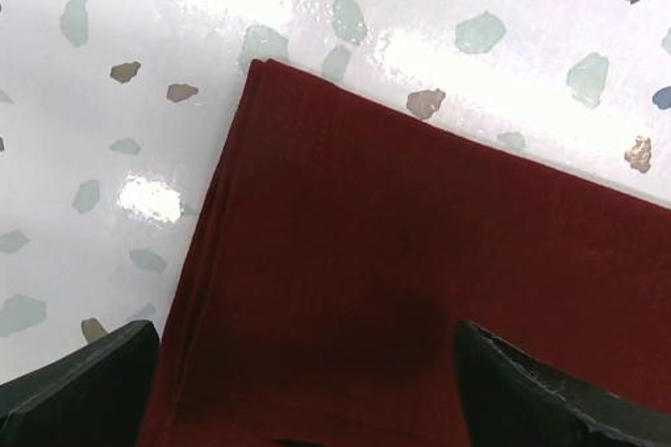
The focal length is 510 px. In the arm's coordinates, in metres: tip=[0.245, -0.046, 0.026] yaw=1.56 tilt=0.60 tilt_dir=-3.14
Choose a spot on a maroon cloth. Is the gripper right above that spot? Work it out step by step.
Maroon cloth: at (358, 229)
Spot straight below the gripper: (304, 314)
Offset right in the image: about 0.017 m
Offset up in the image: about 0.027 m
Image right, in the arm's axes = (cos(yaw), sin(yaw)) = (cos(1.56), sin(1.56)) = (0.011, 1.000)
Image up, in the arm's axes = (-sin(yaw), cos(yaw)) = (-1.000, 0.011)
Move = offset right * image right + offset up * image up = 0.017 * (0.011, 1.000) + 0.027 * (-1.000, 0.011) = (-0.027, 0.017) m
Target = tip + move = (0.245, -0.046) + (-0.027, 0.017) = (0.218, -0.029) m
Distance to move = sqrt((-0.027)^2 + 0.017^2) = 0.032 m
Lined up (within 0.02 m)? 0.032 >= 0.02, so no
